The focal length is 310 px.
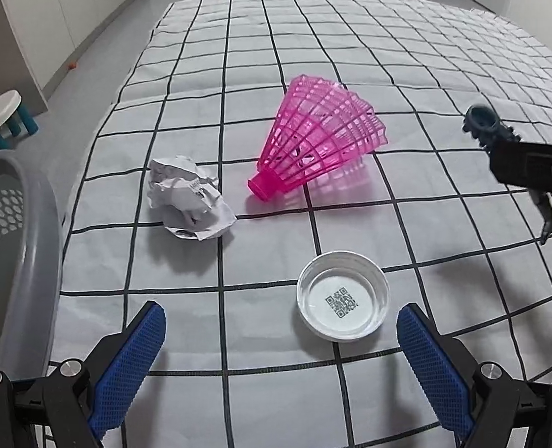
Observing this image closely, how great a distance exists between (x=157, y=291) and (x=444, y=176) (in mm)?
178

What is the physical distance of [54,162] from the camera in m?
0.85

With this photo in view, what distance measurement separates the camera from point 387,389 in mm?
110

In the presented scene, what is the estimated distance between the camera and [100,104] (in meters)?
1.03

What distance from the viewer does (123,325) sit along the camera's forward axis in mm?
127

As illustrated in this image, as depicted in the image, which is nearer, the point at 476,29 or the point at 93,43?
the point at 476,29

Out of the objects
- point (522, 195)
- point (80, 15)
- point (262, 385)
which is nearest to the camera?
point (262, 385)

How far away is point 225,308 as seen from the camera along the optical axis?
0.435ft

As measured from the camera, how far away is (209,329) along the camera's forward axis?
12.7 centimetres

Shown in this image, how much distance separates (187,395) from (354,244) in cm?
10.5

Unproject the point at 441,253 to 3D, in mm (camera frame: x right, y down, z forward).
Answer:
(86, 16, 145)

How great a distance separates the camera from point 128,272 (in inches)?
5.58

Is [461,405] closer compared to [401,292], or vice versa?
[461,405]

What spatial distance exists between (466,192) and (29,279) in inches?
9.87

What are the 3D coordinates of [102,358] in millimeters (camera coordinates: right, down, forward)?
(-50, 39, 73)

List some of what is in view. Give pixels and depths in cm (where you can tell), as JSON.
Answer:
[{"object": "white round lid", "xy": [342, 297], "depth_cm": 13.3}, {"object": "checked sheet", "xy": [383, 49], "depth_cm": 27.1}, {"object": "pink plastic mesh cone", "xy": [317, 140]}, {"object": "crumpled white paper ball", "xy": [186, 198], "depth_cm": 13.7}]

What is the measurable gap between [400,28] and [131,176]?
358mm

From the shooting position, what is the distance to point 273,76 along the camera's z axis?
23.5 cm
